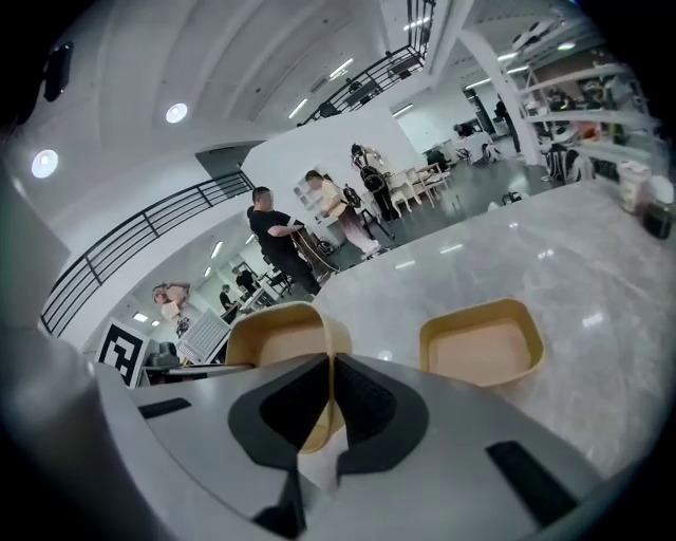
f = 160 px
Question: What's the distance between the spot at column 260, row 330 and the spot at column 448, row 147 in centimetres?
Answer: 500.9

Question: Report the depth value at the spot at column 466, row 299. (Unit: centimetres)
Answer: 25.6

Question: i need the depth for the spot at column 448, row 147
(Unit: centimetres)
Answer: 273.9

